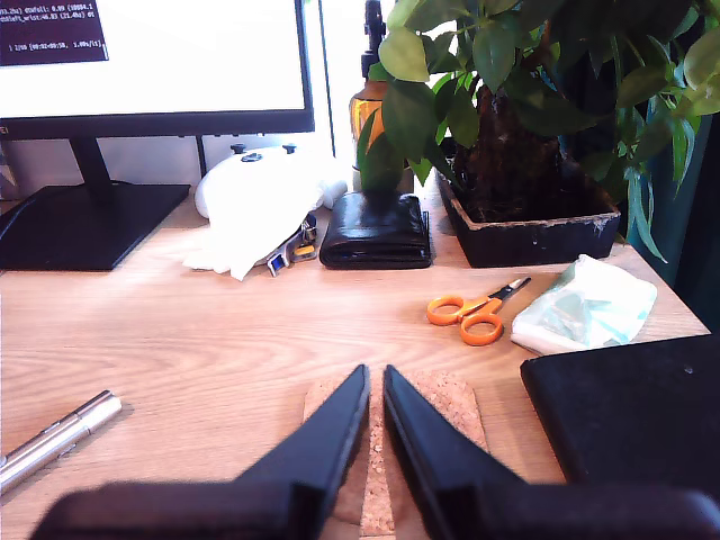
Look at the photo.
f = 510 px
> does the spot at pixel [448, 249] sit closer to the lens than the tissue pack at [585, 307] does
No.
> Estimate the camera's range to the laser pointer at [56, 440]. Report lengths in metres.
0.275 metres.
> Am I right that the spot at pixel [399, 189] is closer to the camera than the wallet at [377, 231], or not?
No.
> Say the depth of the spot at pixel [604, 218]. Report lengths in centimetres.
39.2 centimetres.
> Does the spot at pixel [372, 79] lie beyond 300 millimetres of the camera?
Yes.
